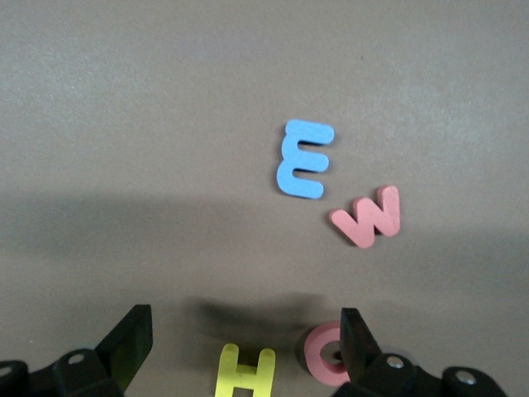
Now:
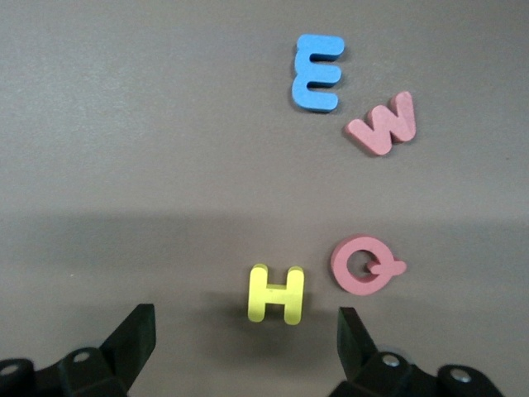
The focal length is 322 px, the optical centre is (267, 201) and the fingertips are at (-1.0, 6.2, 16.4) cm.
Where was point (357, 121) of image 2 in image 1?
[341, 211]
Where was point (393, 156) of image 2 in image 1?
[374, 249]
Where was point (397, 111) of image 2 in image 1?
[383, 205]
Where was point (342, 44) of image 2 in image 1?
[332, 133]
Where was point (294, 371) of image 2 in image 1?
out of view
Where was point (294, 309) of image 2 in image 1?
[263, 395]
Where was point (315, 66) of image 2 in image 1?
[302, 153]
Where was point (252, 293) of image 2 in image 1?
[220, 376]
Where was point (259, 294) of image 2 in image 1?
[228, 377]
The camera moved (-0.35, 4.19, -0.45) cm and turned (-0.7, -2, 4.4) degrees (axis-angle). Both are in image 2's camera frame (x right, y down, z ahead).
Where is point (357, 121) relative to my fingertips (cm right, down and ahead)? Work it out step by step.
Same point in image 1: (341, 211)
Lens distortion: small
Corrected for the turn = (341, 211) rotated by (0.7, 2, -4.4) degrees = (353, 201)
Parallax in y = 201 - 121 = 80 px
Pixels from centre = 201 - 201 = 0 px
Depth = (focal length × move down - pixels from centre × move ahead) / parallax = (322 × 4.19 - 0 × (-0.45)) / 80 = (1349.18 - 0) / 80 = 1349.18 / 80 = 16.9 cm
Right of the camera = (x - centre x) × depth / focal length = (357 - 267) × 16.9 / 322 = 4.7 cm
Down from the camera = (y - centre y) × depth / focal length = (121 - 201) × 16.9 / 322 = -4.2 cm
Offset = (right, down, depth) - fingertips = (4.7, -4.2, 16.9) - (-1.0, 6.2, 16.4) = (5.7, -10.4, 0.5) cm
Is that point where the fingertips would close? no
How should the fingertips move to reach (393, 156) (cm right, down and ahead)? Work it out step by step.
Same point in image 1: (374, 249)
Lens distortion: small
Corrected for the turn = (374, 249) rotated by (0.7, 2, -4.4) degrees = (390, 237)
Parallax in y = 237 - 156 = 81 px
Pixels from centre = 237 - 201 = 36 px
Depth = (focal length × move down - pixels from centre × move ahead) / parallax = (322 × 4.19 - 36 × (-0.45)) / 81 = (1349.18 - (-16.2)) / 81 = 1365.38 / 81 = 16.9 cm
Right of the camera = (x - centre x) × depth / focal length = (393 - 267) × 16.9 / 322 = 6.6 cm
Down from the camera = (y - centre y) × depth / focal length = (156 - 201) × 16.9 / 322 = -2.4 cm
Offset = (right, down, depth) - fingertips = (6.6, -2.4, 16.9) - (-1.0, 6.2, 16.4) = (7.6, -8.6, 0.5) cm
Is that point where the fingertips would close? no
